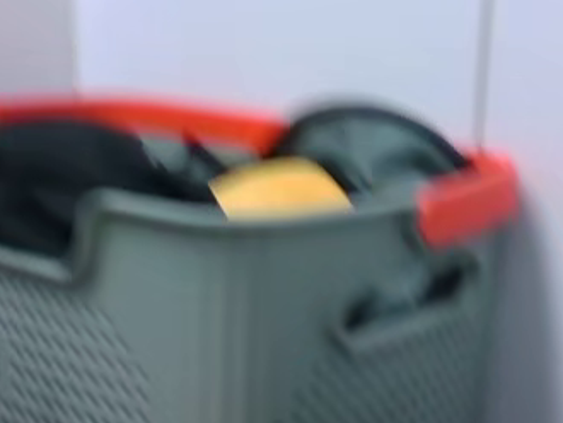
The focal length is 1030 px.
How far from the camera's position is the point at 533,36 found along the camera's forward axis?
518 millimetres

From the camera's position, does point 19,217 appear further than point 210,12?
No

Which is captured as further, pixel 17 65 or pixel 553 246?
pixel 17 65

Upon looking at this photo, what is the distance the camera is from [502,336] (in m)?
0.552

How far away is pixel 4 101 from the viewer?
832 millimetres

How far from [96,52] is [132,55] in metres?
0.049

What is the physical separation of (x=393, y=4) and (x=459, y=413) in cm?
24.3

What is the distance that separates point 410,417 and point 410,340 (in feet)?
0.139

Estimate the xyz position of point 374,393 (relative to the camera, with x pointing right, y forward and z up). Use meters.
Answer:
(0.043, 0.480, -0.085)

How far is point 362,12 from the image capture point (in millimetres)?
634

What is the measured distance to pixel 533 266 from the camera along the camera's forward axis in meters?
0.532

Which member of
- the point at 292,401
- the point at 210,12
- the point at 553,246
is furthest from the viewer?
the point at 210,12

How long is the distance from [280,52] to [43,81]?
0.821 ft

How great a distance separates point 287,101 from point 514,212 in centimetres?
22.1

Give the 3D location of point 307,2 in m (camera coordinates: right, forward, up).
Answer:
(0.017, 0.667, 0.134)

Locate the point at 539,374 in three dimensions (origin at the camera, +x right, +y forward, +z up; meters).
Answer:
(0.135, 0.537, -0.085)

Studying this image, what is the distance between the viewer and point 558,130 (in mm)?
513

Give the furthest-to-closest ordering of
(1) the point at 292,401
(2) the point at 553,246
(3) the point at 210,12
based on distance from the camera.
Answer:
(3) the point at 210,12, (2) the point at 553,246, (1) the point at 292,401

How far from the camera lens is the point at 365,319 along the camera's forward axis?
46.5 centimetres

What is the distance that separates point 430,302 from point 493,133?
0.103 m

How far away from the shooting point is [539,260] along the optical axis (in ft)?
1.736

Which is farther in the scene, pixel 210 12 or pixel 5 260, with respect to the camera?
pixel 210 12

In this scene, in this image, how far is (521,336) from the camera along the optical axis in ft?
1.780
